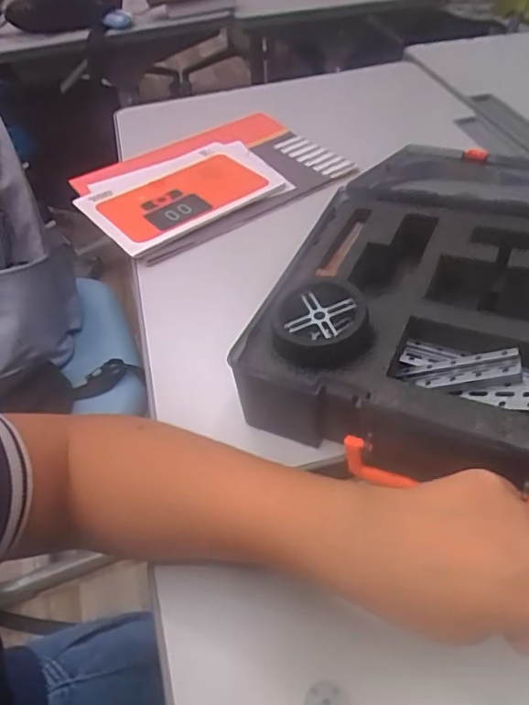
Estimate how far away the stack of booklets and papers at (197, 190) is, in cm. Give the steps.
Edge pixels: (101, 240), (342, 155)
True size ~ 31.0 cm
Apparent size = sqrt((342 - 101)**2 + (240 - 155)**2) = 256 px
Focal length ~ 540 px
Distance = focal length * true size / apparent size = 540 * 31.0 / 256 = 65.4 cm
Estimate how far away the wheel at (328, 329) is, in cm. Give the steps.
Edge pixels: (271, 327), (372, 328)
True size ~ 6.9 cm
Apparent size = sqrt((372 - 271)**2 + (328 - 327)**2) = 101 px
Distance = focal length * true size / apparent size = 540 * 6.9 / 101 = 36.9 cm
